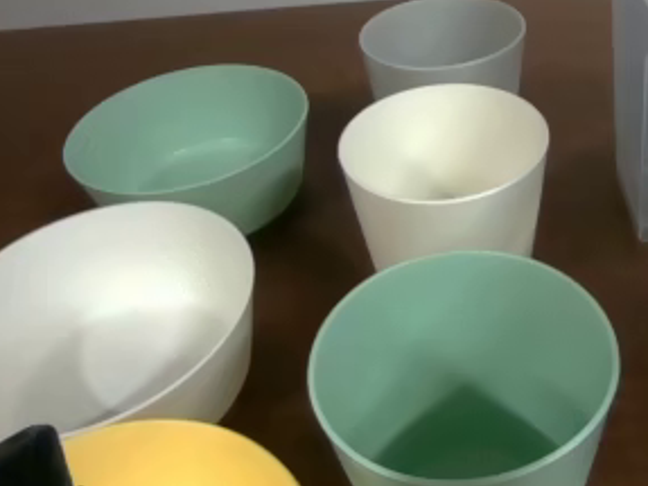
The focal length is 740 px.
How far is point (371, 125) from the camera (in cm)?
28.2
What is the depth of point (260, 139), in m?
0.421
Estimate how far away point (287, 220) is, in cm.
37.3
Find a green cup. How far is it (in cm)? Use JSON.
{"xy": [463, 351], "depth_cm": 23.2}
